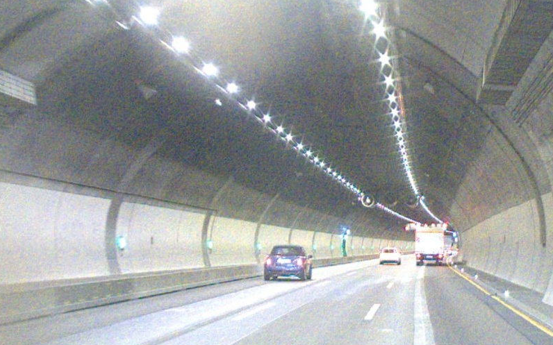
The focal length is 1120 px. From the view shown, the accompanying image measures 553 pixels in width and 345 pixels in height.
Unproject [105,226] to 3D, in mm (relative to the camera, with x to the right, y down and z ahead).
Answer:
(-6843, 2131, 46862)

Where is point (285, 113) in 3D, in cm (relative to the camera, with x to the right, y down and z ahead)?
(50, -281, 5691)

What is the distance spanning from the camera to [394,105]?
51559 millimetres

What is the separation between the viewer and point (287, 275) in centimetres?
4470

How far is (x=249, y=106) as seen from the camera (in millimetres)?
50804

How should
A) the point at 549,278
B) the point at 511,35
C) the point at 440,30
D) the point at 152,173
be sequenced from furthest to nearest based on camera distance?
1. the point at 152,173
2. the point at 549,278
3. the point at 440,30
4. the point at 511,35

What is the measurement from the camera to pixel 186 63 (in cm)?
3866

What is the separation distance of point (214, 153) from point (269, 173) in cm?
1829

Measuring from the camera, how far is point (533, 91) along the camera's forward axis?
79.2ft

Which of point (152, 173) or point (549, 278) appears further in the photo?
point (152, 173)

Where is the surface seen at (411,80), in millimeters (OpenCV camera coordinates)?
(4942, -3238, 41229)

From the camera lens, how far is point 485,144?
139 feet

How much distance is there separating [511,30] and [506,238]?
34151mm

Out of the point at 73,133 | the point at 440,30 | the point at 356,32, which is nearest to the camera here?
the point at 440,30

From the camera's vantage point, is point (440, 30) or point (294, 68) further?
point (294, 68)

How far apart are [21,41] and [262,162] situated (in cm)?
4233

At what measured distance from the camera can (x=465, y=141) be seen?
4779cm

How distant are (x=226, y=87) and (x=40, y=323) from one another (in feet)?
82.1

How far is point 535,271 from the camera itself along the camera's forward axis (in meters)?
37.3

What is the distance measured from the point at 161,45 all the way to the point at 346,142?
133 feet

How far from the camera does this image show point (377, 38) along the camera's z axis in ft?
117

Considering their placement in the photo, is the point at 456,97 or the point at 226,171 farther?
the point at 226,171

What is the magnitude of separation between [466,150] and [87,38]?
24328mm
